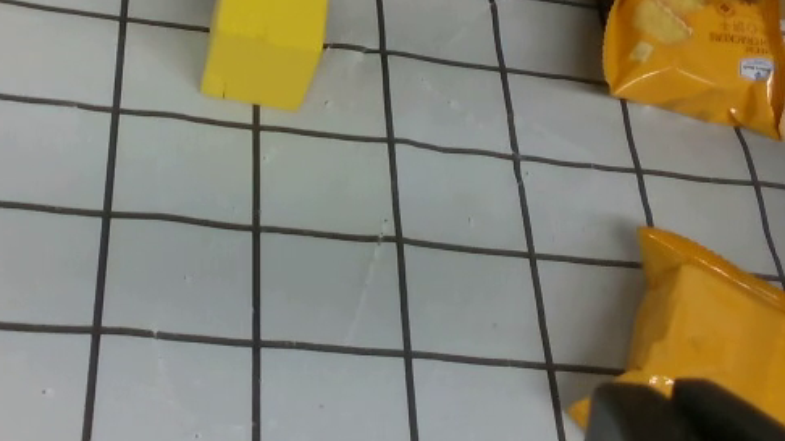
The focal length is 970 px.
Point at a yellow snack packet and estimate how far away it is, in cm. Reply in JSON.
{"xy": [698, 52], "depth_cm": 36.8}
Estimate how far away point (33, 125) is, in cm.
32.3
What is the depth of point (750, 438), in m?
0.096
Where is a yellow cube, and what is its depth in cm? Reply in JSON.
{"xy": [272, 7], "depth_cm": 32.5}
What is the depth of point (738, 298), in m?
0.314
